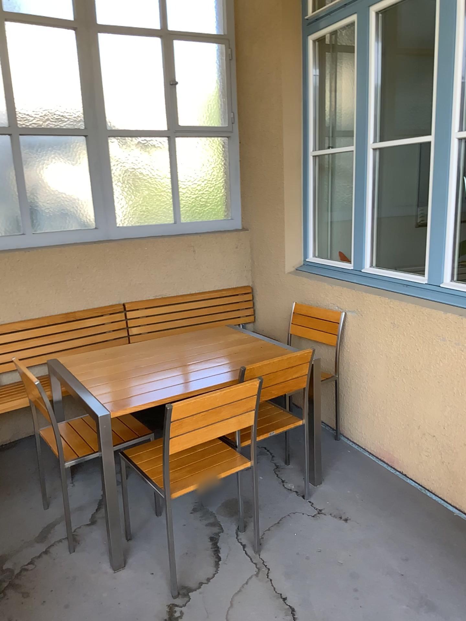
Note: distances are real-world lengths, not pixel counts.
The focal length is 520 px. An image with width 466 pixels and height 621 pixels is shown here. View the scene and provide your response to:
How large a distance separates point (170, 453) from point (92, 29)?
2.95 meters

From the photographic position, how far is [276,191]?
12.5 ft

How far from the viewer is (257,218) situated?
160 inches

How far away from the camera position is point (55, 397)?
90.9 inches

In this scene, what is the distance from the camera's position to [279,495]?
278 centimetres

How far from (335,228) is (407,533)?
91.6 inches

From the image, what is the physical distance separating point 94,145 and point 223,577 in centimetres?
290

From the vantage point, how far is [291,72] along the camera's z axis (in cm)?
349

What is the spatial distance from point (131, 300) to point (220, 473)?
2007mm

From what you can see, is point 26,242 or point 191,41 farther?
point 191,41

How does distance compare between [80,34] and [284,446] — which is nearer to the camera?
[284,446]

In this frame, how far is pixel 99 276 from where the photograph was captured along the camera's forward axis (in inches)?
147

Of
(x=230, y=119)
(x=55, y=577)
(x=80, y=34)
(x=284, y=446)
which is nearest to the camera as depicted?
(x=55, y=577)

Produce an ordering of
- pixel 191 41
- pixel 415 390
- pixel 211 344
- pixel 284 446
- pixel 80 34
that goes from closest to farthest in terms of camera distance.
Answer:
1. pixel 415 390
2. pixel 211 344
3. pixel 284 446
4. pixel 80 34
5. pixel 191 41

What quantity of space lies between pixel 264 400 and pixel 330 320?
765 mm

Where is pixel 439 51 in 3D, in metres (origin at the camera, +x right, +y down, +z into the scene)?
(1.01, -1.23, 2.53)

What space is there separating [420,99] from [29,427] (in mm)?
3862

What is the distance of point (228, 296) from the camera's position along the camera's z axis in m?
4.19

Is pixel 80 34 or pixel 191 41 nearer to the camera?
pixel 80 34

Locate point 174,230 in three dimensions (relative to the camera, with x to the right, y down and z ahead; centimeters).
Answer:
(-44, -57, 401)

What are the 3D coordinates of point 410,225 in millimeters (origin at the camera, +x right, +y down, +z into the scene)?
(1501, -658, 4359)

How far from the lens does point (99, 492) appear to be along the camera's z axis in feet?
9.03

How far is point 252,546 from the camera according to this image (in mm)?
2375
